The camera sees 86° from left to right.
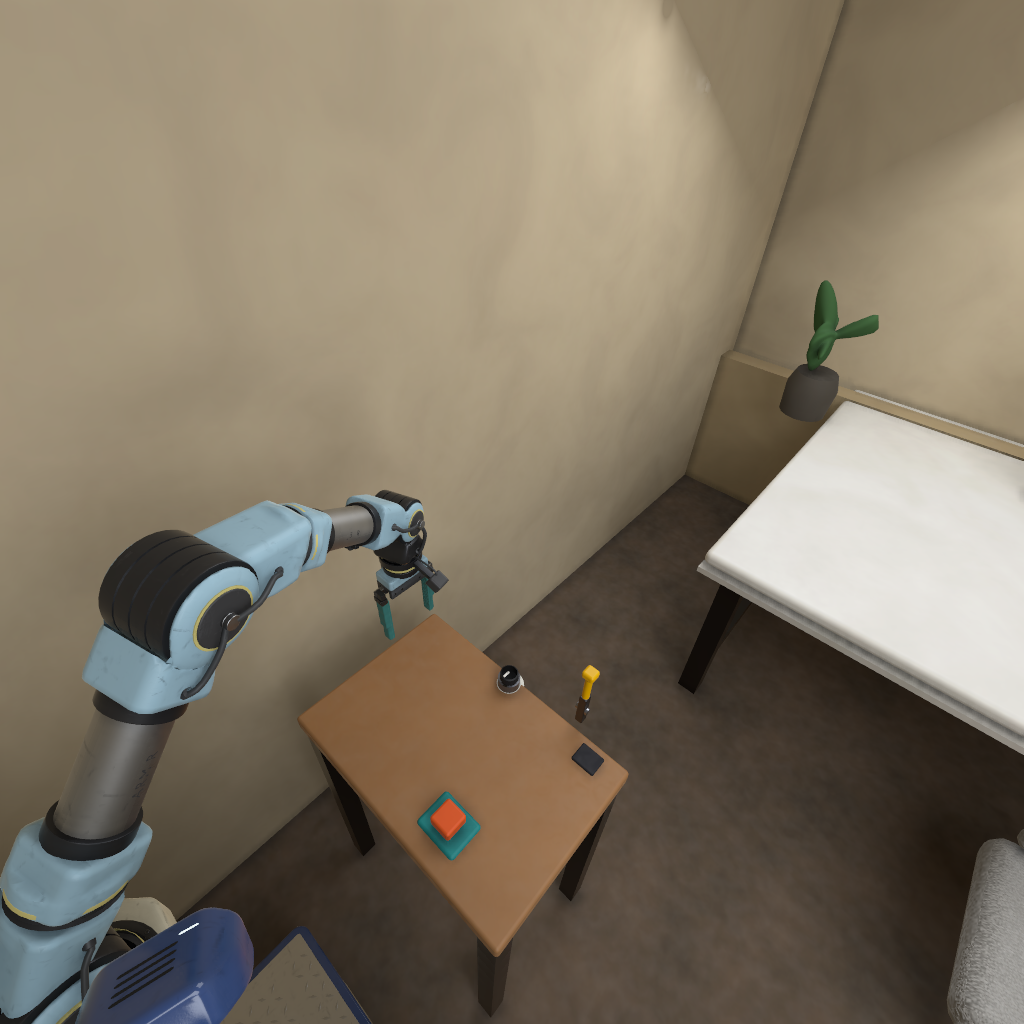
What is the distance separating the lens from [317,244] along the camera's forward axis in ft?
3.07

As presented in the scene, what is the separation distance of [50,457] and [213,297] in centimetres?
33.3

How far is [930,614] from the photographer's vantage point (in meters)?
1.51

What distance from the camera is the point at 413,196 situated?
1031 millimetres

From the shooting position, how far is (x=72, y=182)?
0.67 metres

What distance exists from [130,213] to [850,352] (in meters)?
2.72

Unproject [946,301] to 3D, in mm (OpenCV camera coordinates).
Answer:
(1736, -841, 2168)

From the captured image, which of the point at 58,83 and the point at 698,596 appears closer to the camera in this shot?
the point at 58,83

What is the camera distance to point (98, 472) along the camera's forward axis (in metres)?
0.84

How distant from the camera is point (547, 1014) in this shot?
1.41 metres

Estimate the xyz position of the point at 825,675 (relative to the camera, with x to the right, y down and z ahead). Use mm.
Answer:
(1278, 666, 2212)

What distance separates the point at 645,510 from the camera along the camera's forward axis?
9.715 feet

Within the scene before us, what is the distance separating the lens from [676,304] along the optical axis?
82.27 inches

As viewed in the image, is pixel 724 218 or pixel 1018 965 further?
pixel 724 218

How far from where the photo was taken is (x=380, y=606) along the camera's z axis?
0.90 m

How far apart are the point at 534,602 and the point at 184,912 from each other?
5.029ft

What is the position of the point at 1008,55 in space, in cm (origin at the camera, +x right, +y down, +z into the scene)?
(162.3, -149.2, 177.4)

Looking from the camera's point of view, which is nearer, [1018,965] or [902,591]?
[1018,965]

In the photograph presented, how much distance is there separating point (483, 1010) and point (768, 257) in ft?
9.83

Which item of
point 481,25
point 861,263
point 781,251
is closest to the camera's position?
point 481,25

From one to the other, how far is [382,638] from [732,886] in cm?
129.6

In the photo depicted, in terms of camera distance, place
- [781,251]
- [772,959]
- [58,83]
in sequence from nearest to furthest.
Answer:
1. [58,83]
2. [772,959]
3. [781,251]

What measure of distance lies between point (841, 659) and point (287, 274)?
2.44 meters
